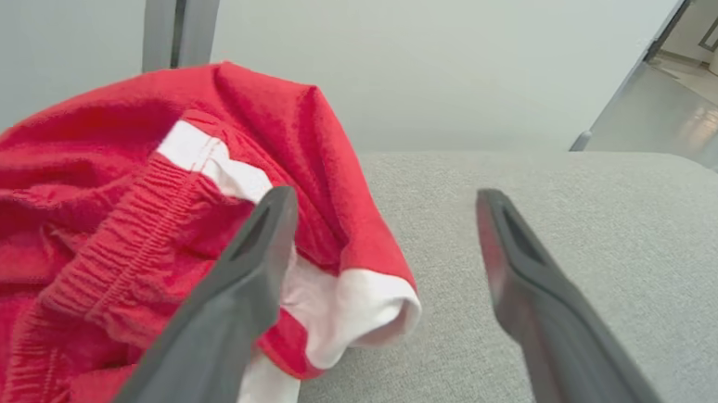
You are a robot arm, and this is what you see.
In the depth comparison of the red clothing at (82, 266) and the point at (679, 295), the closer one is the red clothing at (82, 266).
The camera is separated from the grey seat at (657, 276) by 42.2 cm.
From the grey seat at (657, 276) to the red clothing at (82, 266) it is 46.3 cm.
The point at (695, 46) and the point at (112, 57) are 499.5 cm apart.
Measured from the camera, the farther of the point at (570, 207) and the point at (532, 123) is the point at (532, 123).
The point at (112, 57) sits 53.2 cm from the camera.
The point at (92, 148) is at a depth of 20.5 cm.
